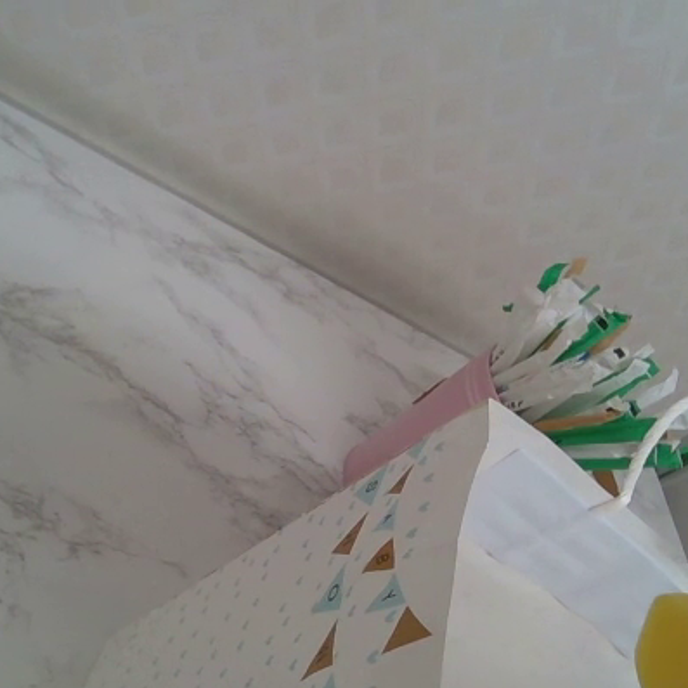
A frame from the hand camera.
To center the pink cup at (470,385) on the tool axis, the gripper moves 11.4 centimetres to the right and 13.5 centimetres down.
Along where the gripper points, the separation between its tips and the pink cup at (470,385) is 34.6 centimetres.
